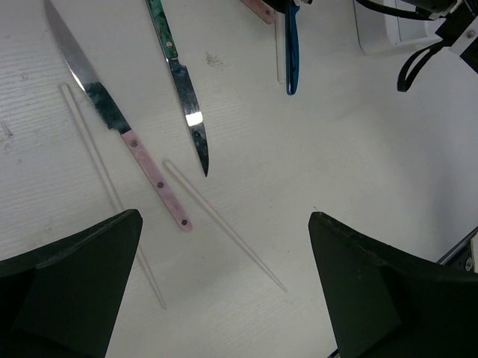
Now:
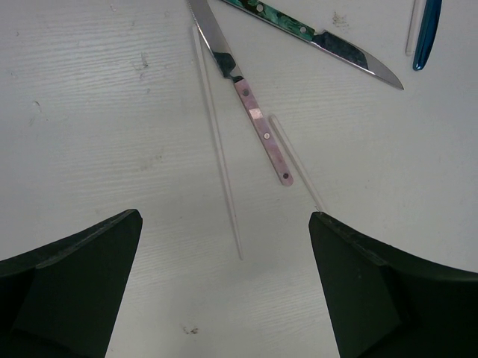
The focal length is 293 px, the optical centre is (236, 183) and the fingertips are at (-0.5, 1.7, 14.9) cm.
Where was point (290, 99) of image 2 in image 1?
[181, 141]
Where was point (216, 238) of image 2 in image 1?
[133, 296]
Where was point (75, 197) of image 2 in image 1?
out of view
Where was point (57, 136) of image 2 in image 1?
out of view
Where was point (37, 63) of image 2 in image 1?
out of view
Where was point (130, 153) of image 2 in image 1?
[10, 234]
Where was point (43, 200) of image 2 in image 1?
out of view
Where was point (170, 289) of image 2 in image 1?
out of view
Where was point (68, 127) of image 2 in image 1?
out of view
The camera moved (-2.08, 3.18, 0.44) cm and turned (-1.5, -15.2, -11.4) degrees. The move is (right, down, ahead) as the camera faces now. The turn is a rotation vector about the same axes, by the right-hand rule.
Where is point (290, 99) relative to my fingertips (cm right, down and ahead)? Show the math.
Same point in image 1: (181, 141)
Lens distortion: small
Corrected for the turn = (181, 141) rotated by (1.5, 15.2, 11.4) degrees = (269, 131)
Shift in y = 131 - 99 = 32 px
Pixels from centre = 131 - 183 = -52 px
Depth = (focal length * move down - pixels from centre * move ahead) / shift = (293 * 3.18 - (-52) * 0.44) / 32 = (931.74 - (-22.88)) / 32 = 954.62 / 32 = 29.8 cm
Right of the camera = (x - centre x) * depth / focal length = (290 - 236) * 29.8 / 293 = 5.5 cm
Down from the camera = (y - centre y) * depth / focal length = (99 - 183) * 29.8 / 293 = -8.5 cm
Offset = (right, down, depth) - fingertips = (5.5, -8.5, 29.8) - (-0.5, 1.7, 14.9) = (6.0, -10.2, 14.9) cm
Would the fingertips close on that exact spot? no
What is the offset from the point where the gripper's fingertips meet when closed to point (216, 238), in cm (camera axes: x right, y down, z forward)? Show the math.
Same point in image 1: (133, 296)
Lens distortion: small
Corrected for the turn = (133, 296) rotated by (1.5, 15.2, 11.4) degrees = (197, 267)
Shift in y = 267 - 238 = 29 px
Pixels from centre = 267 - 183 = 84 px
Depth = (focal length * move down - pixels from centre * move ahead) / shift = (293 * 3.18 - 84 * 0.44) / 29 = (931.74 - 36.96) / 29 = 894.78 / 29 = 30.9 cm
Right of the camera = (x - centre x) * depth / focal length = (216 - 236) * 30.9 / 293 = -2.1 cm
Down from the camera = (y - centre y) * depth / focal length = (238 - 183) * 30.9 / 293 = 5.8 cm
Offset = (right, down, depth) - fingertips = (-2.1, 5.8, 30.9) - (-0.5, 1.7, 14.9) = (-1.6, 4.1, 16.0) cm
Would the fingertips close on that exact spot? no
